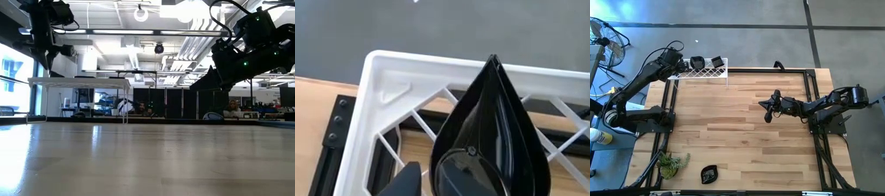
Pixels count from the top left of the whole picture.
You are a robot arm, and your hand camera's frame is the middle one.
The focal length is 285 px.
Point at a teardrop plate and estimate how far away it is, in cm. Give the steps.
Position in the image: (498, 135)
Opposite edges: (441, 128), (538, 139)
Apparent span = √((538 - 441)² + (139 - 128)²) = 98 px
Physical span ≈ 4.7 cm
Distance from the camera = focal length × physical span / apparent span = 285 × 4.7 / 98 = 13.7 cm
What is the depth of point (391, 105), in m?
0.182
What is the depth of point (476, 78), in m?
0.145
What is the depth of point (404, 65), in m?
0.184
